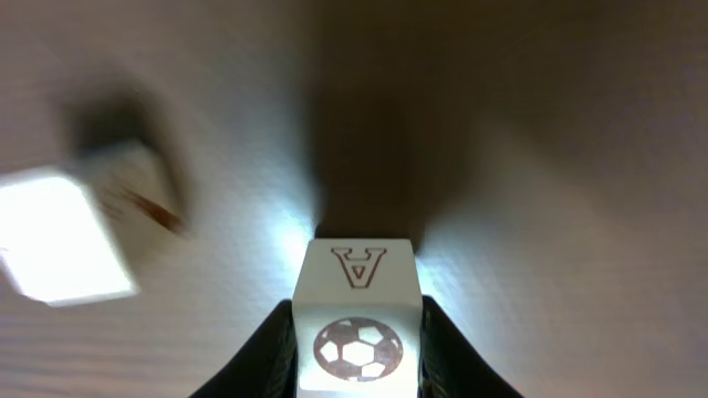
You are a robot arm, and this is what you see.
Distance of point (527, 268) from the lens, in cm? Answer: around 10.8 centimeters
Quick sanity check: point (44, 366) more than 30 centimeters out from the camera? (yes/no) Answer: no
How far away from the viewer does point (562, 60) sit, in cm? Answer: around 8.9 centimeters
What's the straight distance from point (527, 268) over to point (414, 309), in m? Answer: around 0.048 meters
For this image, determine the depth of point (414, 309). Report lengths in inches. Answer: around 3.2 inches
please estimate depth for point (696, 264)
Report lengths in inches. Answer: around 4.0 inches
